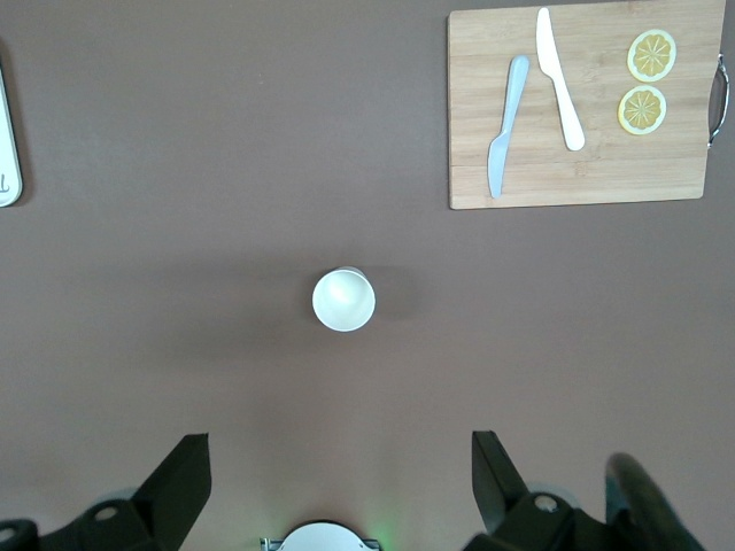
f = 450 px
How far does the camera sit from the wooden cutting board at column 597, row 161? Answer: about 57.1cm
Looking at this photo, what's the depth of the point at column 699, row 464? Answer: about 66.9cm
